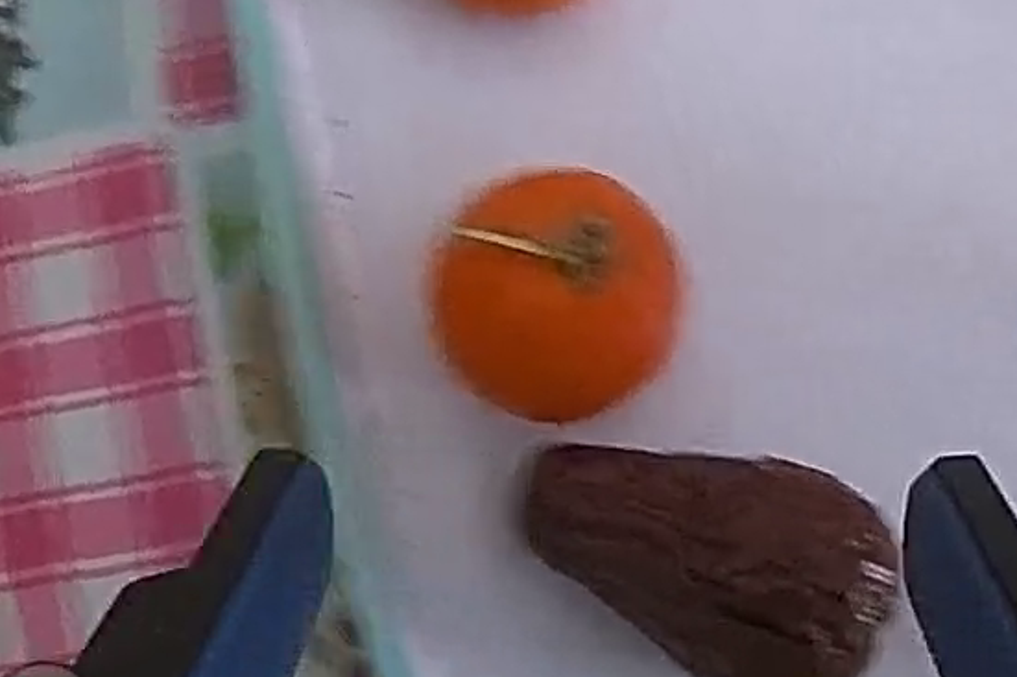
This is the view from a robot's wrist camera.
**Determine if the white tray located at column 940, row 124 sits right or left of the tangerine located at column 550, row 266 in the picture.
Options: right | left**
right

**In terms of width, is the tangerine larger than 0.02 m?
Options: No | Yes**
Yes

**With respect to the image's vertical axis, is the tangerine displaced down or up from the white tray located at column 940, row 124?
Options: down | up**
down

